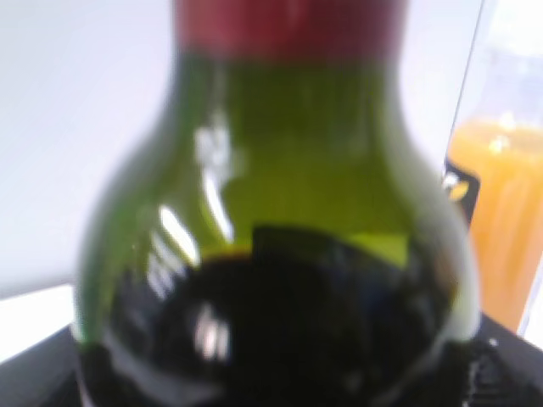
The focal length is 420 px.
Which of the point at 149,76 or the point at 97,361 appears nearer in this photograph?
the point at 97,361

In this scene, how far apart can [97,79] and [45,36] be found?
1.26 inches

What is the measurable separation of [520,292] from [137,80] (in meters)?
0.23

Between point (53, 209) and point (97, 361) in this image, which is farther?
point (53, 209)

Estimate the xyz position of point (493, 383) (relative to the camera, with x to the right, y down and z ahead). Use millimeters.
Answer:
(39, 34, 75)

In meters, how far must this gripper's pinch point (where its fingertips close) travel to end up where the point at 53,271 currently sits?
0.19

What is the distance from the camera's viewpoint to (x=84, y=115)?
0.24m

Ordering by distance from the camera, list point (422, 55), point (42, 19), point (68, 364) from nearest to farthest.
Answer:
point (68, 364) < point (42, 19) < point (422, 55)

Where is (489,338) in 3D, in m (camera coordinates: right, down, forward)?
(0.043, 0.029, 0.083)

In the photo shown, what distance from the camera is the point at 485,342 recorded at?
0.08 meters

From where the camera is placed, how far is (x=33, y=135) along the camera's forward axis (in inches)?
9.28

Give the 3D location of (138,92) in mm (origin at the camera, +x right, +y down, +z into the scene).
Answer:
(-82, -60, 255)

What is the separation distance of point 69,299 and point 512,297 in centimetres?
21.4

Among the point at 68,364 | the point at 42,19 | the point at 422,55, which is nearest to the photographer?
the point at 68,364

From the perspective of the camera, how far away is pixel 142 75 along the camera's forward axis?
25.2cm

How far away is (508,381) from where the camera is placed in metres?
0.07

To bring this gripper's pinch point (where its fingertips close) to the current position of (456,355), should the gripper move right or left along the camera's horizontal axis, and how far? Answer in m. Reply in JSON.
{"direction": "right", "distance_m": 0.036}

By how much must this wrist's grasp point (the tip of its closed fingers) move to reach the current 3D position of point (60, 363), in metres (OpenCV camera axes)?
(-0.039, -0.003, -0.048)

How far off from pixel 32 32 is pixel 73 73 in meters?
0.03

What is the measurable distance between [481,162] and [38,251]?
250mm

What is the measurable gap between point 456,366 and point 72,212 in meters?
0.24

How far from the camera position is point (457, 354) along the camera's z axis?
0.289 ft

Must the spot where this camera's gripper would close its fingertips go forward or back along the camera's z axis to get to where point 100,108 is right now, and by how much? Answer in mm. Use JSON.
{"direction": "forward", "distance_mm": 127}

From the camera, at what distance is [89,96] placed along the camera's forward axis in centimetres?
24.1

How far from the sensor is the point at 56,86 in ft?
0.76

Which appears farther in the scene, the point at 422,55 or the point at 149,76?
the point at 422,55

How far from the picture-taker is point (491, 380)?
75mm
